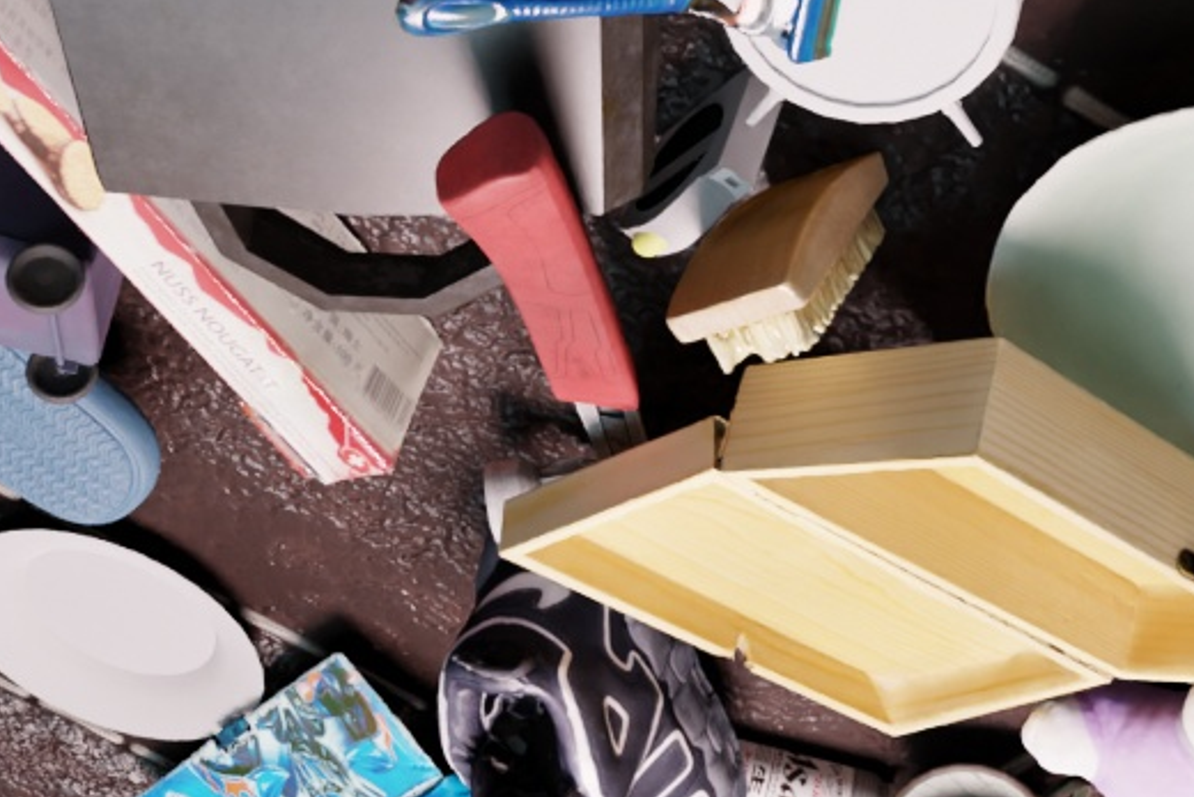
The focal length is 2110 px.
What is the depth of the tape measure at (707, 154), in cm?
75.9
